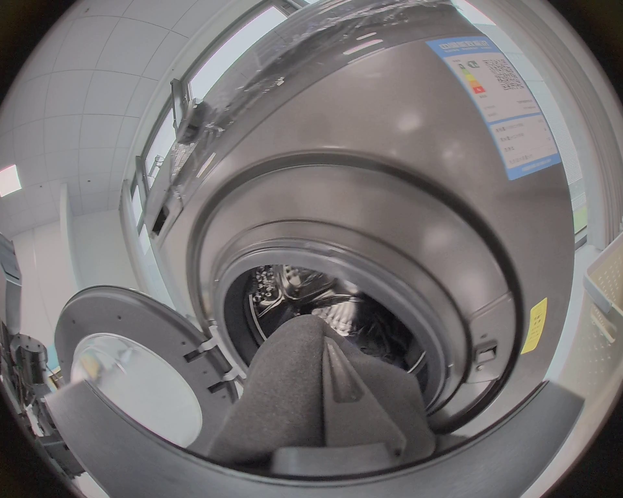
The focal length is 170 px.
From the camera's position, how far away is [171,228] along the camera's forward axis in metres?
0.227

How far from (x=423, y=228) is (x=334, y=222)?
0.062 meters

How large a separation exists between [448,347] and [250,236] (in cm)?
20.9

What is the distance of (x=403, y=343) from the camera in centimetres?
27.9

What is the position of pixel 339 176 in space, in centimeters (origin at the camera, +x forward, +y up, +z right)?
(10.9, 4.9, 1.8)

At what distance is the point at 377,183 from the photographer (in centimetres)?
10.0

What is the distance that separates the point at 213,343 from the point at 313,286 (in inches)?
12.30

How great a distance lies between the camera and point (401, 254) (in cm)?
10.9

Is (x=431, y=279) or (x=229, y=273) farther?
(x=229, y=273)

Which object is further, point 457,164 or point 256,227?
point 256,227

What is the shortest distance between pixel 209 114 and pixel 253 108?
0.067m

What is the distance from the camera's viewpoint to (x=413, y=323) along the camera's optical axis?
11.1cm

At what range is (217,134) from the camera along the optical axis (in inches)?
5.22

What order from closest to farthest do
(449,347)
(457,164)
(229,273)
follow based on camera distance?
(457,164) → (449,347) → (229,273)

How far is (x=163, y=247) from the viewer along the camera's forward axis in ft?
0.881

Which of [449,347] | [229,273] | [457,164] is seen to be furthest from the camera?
[229,273]

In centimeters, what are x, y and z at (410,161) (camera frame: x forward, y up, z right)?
(8.5, 5.2, 5.8)

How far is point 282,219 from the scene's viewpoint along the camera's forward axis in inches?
5.59

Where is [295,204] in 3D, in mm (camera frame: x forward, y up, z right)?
(132, 35, -13)

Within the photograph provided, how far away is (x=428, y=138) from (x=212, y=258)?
0.824 feet

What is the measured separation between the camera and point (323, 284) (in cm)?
48.1

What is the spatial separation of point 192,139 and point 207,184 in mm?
60
